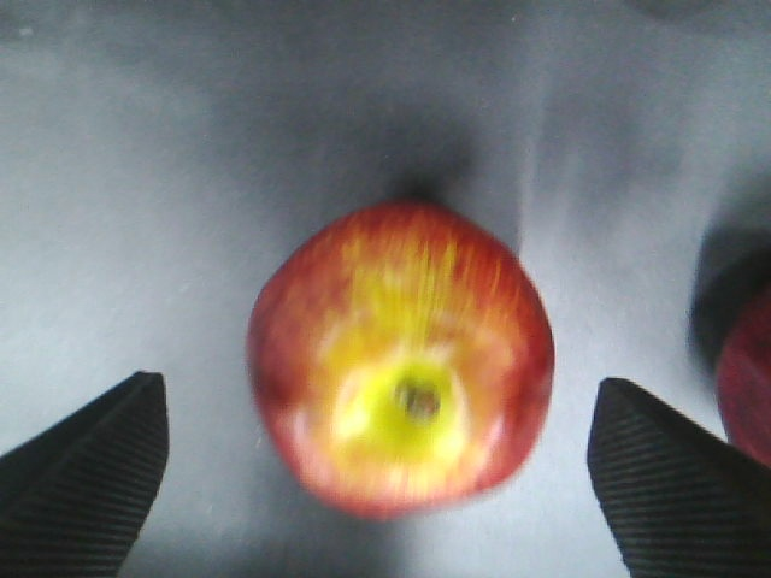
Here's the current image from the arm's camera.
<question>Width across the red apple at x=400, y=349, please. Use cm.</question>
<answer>Approximately 7.1 cm.</answer>
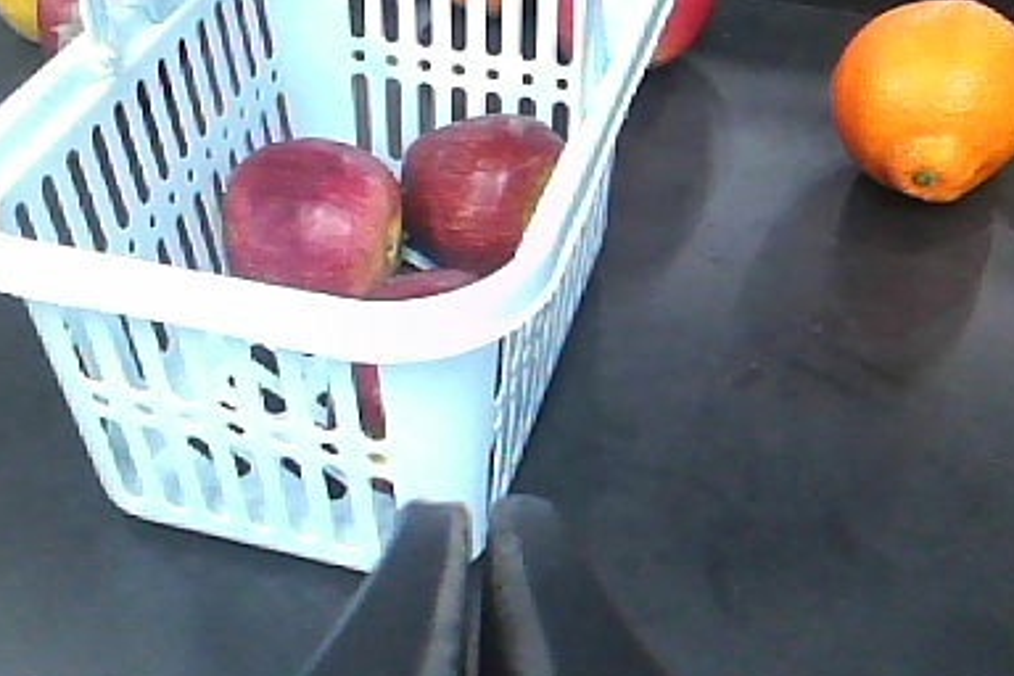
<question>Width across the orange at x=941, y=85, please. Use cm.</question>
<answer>Approximately 9.2 cm.</answer>
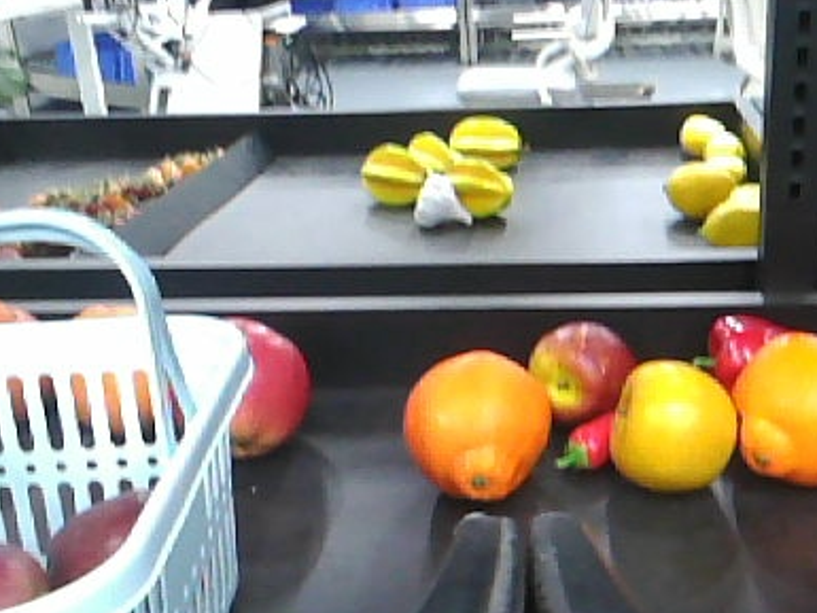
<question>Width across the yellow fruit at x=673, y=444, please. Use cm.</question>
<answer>Approximately 7.6 cm.</answer>
